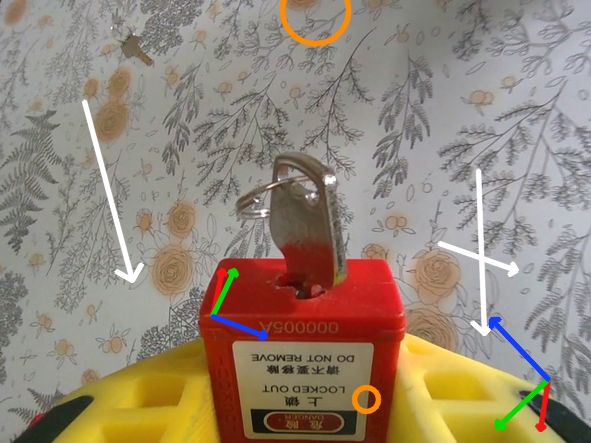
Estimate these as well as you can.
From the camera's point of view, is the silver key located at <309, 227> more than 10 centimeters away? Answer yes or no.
No
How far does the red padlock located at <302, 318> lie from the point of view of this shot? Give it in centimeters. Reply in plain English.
About 6.4 centimeters.
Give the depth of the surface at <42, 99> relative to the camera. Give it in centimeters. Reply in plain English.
39.9 centimeters from the camera.
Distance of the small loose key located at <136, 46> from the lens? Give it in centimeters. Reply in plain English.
Estimated at 36.4 centimeters.
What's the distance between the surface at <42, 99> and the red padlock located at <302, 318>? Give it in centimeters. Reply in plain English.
I'd say 46.9 centimeters.
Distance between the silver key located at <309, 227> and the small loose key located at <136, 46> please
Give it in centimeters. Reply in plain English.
Estimated: 38.5 centimeters.
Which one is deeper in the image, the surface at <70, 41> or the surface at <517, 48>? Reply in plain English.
The more distant is the surface at <70, 41>.
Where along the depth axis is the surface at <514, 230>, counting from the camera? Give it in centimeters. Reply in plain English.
Depth: 21.2 centimeters.
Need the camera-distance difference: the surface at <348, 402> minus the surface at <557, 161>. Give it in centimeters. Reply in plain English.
Close to -15.0 centimeters.
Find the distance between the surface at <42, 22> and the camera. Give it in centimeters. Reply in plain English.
Maybe 43.1 centimeters.
